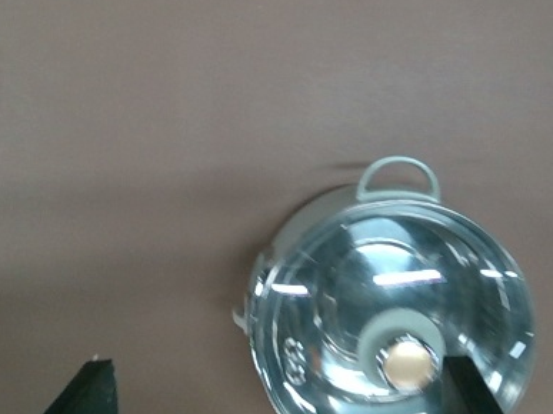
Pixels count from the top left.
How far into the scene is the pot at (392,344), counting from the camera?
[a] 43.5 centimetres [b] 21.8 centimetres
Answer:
a
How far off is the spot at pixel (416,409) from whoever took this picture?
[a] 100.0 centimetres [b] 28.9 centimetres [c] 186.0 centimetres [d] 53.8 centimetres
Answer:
d
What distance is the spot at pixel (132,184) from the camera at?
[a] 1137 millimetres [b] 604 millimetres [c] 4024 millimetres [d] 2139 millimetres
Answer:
b
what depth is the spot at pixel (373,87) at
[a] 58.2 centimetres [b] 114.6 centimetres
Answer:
a
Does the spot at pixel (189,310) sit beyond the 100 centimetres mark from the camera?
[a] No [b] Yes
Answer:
a
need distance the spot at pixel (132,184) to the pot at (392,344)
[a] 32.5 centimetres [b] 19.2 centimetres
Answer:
a
